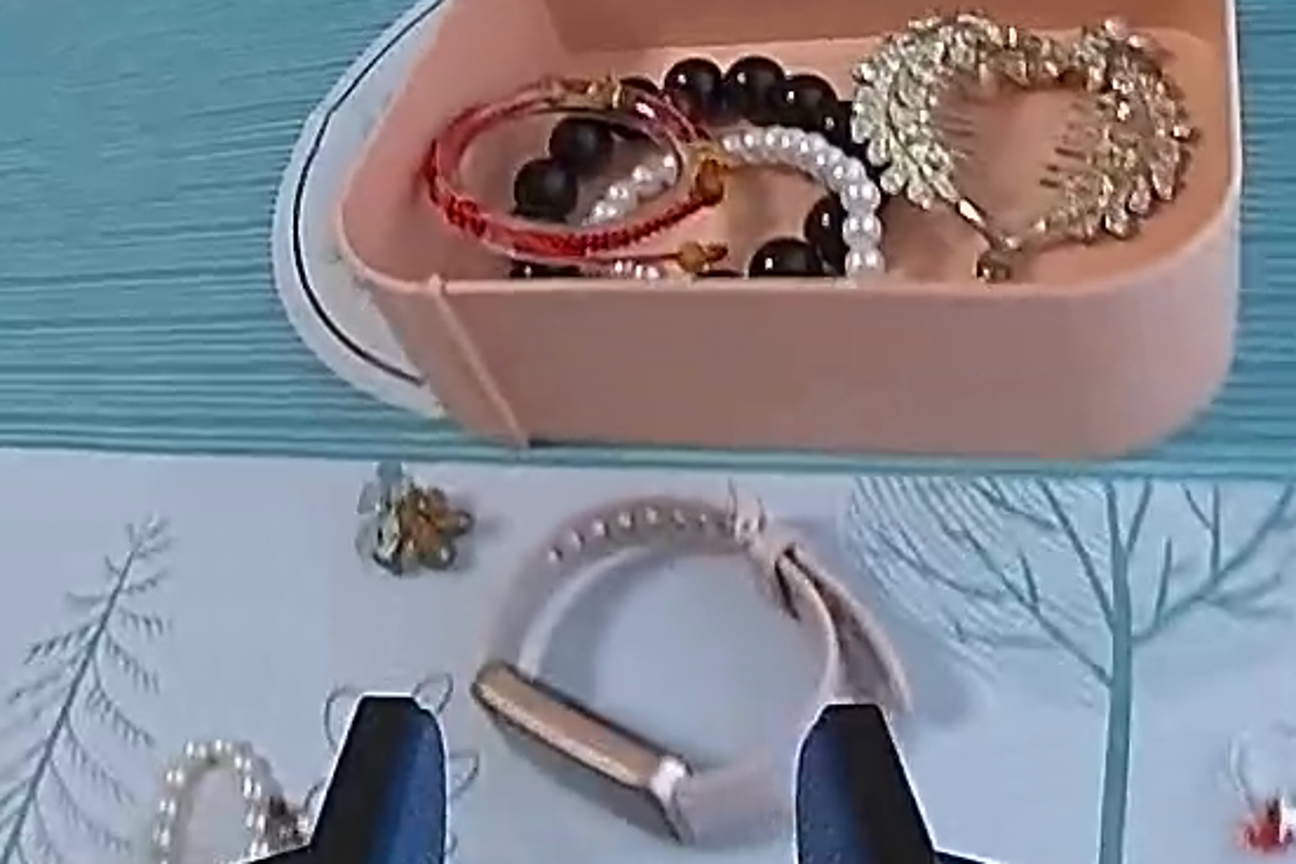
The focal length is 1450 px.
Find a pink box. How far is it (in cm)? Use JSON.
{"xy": [1081, 360], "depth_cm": 22.2}
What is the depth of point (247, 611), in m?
0.28
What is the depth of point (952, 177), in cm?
27.5
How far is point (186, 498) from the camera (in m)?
0.31
